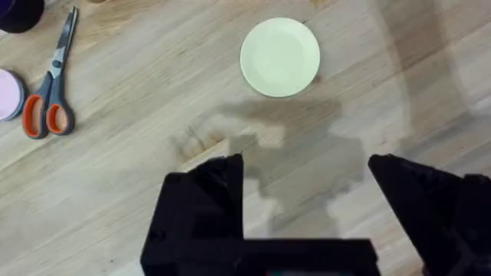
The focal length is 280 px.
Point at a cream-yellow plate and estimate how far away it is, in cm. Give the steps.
Pixel: (280, 53)
Edge pixels: (240, 57), (319, 57)
Apparent size = 319 - 240 = 79 px
Real size ≈ 11.4 cm
Depth = focal length · real size / apparent size = 280 · 11.4 / 79 = 40.4 cm
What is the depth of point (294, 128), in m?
0.413
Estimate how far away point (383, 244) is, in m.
0.407
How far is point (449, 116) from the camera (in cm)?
39.8
